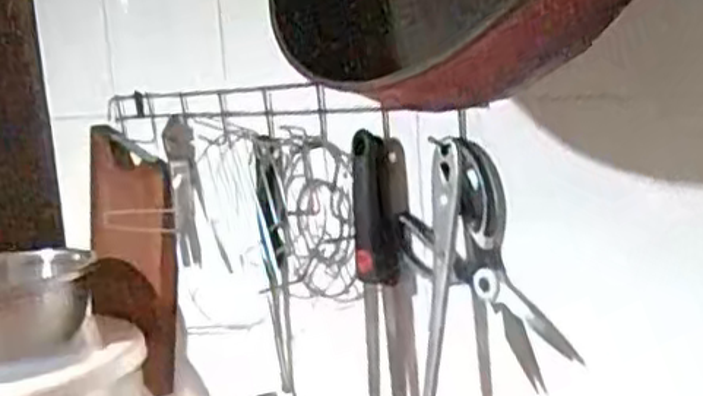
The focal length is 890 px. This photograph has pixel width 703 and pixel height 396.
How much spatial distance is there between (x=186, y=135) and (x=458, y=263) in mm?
447

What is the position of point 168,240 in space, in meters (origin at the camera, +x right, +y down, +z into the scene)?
(-0.221, 0.051, 1.069)

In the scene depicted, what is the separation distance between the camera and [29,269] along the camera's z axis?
1211 millimetres

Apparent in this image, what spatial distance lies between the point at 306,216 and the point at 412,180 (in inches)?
6.69

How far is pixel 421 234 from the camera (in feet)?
2.475

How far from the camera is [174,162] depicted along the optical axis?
106.5cm

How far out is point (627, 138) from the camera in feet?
2.245

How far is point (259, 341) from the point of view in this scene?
1.104m

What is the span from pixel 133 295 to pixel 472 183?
2.037ft

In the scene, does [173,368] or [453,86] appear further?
[173,368]

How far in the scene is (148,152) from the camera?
114.0 cm

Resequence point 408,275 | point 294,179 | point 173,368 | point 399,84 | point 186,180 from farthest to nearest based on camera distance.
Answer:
1. point 173,368
2. point 186,180
3. point 294,179
4. point 408,275
5. point 399,84

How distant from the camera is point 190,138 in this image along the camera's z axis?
1.032 m

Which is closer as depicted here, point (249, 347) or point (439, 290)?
point (439, 290)

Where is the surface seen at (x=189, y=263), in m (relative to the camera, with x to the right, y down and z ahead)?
(-0.200, 0.081, 1.087)

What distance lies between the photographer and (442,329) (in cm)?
72.5

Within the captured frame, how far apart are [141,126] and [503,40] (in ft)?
2.617

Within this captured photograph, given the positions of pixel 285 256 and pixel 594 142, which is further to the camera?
pixel 285 256

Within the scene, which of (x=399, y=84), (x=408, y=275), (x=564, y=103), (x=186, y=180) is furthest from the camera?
(x=186, y=180)

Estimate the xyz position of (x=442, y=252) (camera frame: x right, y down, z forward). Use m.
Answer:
(0.072, 0.043, 0.709)

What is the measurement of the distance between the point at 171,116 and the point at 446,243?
47.6 centimetres

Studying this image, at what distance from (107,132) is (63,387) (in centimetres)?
39.4

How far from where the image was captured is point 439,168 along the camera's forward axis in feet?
2.253
